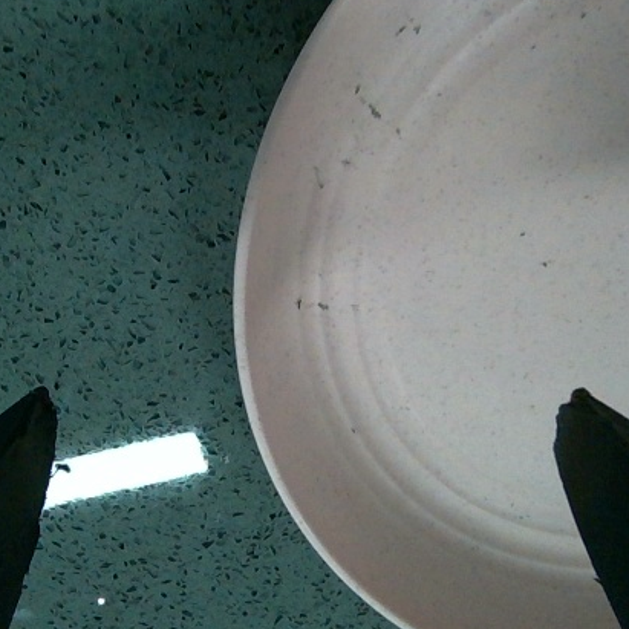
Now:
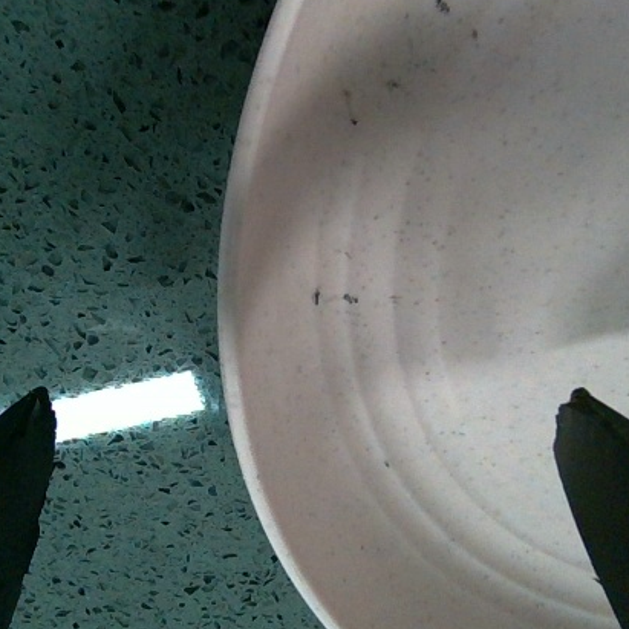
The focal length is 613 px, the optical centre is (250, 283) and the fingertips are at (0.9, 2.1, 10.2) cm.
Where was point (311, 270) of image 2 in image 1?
[295, 284]
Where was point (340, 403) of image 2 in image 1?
[317, 382]
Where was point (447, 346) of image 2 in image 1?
[393, 342]
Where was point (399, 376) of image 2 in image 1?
[360, 364]
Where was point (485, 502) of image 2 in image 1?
[429, 464]
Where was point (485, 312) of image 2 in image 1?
[418, 316]
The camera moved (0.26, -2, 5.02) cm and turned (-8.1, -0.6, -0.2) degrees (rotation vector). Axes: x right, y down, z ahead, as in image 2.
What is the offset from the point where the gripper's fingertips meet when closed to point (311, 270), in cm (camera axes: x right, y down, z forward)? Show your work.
Match in image 1: (295, 284)
Lens distortion: small
Without the rotation = (295, 284) rotated by (8.1, 0.6, 0.2) degrees = (302, 197)
Disparity in y = 197 - 270 = -73 px
Pixels from centre = 197 - 283 = -86 px
Depth = (focal length * move down - pixels from centre * move ahead) / disparity = (613 * (-2) - (-86) * 5.02) / (-73) = (-1226 - (-431.72)) / (-73) = -794.28 / (-73) = 10.9 cm
Right of the camera = (x - centre x) * depth / focal length = (311 - 250) * 10.9 / 613 = 1.1 cm
Down from the camera = (y - centre y) * depth / focal length = (270 - 283) * 10.9 / 613 = -0.2 cm
From the fingertips = (right, down, depth) - fingertips = (1.1, -0.2, 10.9) - (0.9, 2.1, 10.2) = (0.2, -2.3, 0.7) cm
Would closing now pinch that exact spot? no
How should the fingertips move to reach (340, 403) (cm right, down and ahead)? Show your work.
Match in image 1: (317, 382)
Lens distortion: small
Without the rotation = (317, 382) rotated by (8.1, 0.6, 0.2) degrees = (322, 295)
Disparity in y = 295 - 403 = -108 px
Pixels from centre = 295 - 283 = 12 px
Depth = (focal length * move down - pixels from centre * move ahead) / disparity = (613 * (-2) - 12 * 5.02) / (-108) = (-1226 - 60.24) / (-108) = -1286.24 / (-108) = 11.9 cm
Right of the camera = (x - centre x) * depth / focal length = (340 - 250) * 11.9 / 613 = 1.7 cm
Down from the camera = (y - centre y) * depth / focal length = (403 - 283) * 11.9 / 613 = 2.3 cm
From the fingertips = (right, down, depth) - fingertips = (1.7, 2.3, 11.9) - (0.9, 2.1, 10.2) = (0.8, 0.2, 1.7) cm
Would closing now pinch that exact spot? maybe
